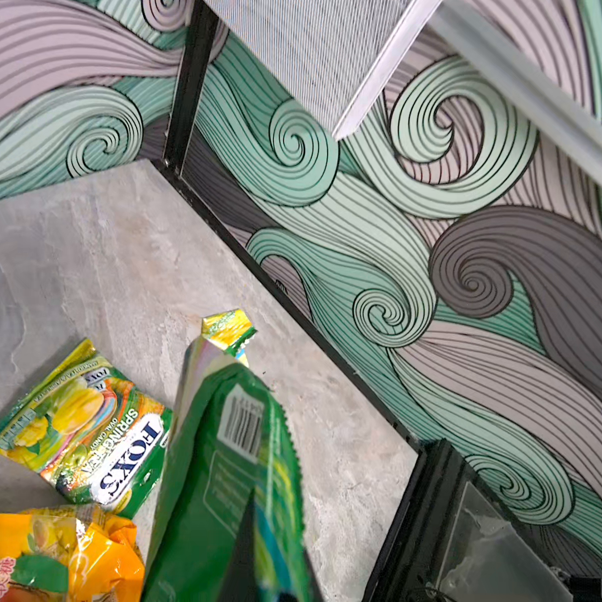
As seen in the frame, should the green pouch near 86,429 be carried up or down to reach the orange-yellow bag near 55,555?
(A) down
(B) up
A

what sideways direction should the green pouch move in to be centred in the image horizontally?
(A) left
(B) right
B

